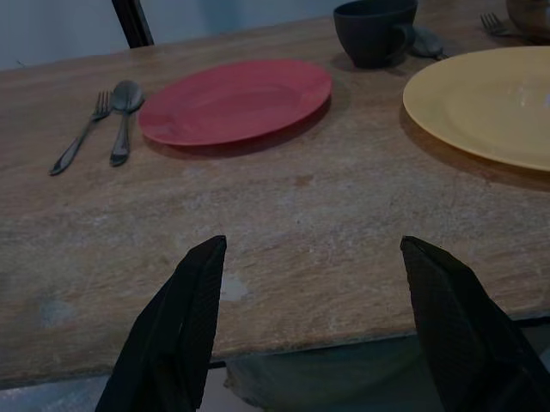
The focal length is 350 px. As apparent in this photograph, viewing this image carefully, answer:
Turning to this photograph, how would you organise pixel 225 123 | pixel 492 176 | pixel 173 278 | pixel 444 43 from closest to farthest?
pixel 173 278 → pixel 492 176 → pixel 225 123 → pixel 444 43

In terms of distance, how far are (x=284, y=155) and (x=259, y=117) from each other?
0.076 metres

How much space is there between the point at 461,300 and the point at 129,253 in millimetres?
210

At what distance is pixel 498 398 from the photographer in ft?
0.211

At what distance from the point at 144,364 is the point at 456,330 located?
6.2 centimetres

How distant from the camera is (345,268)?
0.641 feet

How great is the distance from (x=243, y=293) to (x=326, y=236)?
0.202ft

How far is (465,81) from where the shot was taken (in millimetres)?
338

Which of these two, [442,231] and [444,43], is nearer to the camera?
[442,231]

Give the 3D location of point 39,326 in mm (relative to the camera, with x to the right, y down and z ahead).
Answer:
(-133, 71, 197)

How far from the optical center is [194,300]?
0.253ft

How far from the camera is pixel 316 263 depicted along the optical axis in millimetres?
202

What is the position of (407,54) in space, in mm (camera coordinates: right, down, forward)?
(162, -180, 438)

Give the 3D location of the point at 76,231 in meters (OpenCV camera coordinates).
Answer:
(-0.149, 0.023, 0.261)

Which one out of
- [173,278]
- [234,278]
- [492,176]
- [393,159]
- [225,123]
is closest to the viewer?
[173,278]

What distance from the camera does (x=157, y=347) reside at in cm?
6.5

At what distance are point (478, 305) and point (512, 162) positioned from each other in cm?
18.9

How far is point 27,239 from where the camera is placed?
0.262 metres

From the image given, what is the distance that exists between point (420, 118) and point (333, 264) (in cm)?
15.5

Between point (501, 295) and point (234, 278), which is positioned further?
point (234, 278)

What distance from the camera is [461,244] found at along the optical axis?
19.5 cm

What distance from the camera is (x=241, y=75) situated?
1.443 ft

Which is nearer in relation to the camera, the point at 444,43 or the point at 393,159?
the point at 393,159
